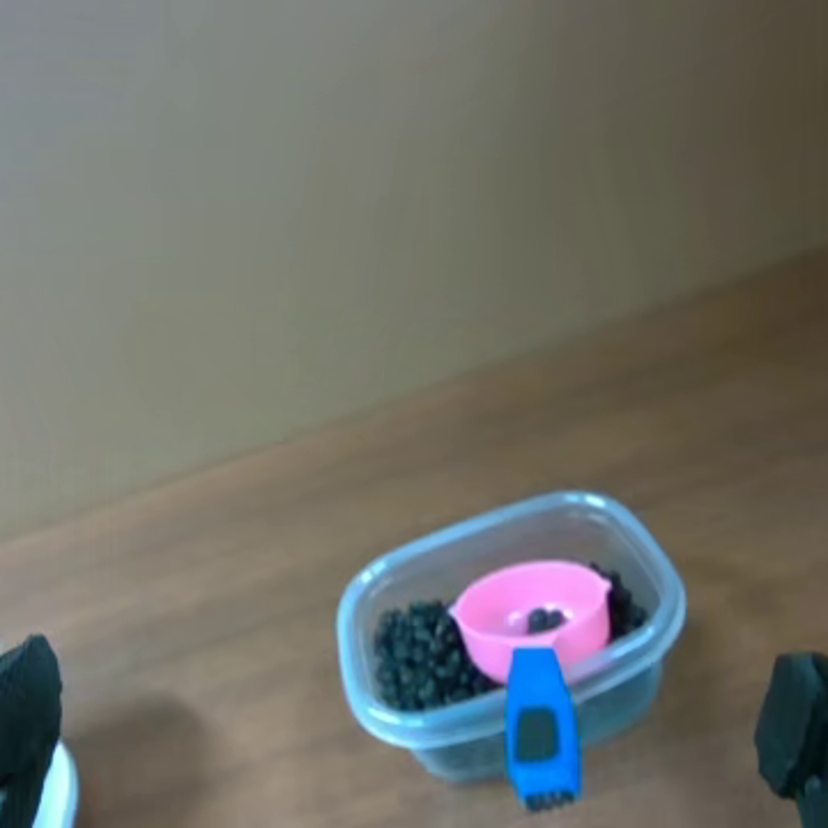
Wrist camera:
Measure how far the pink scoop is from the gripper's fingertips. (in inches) 12.1 inches
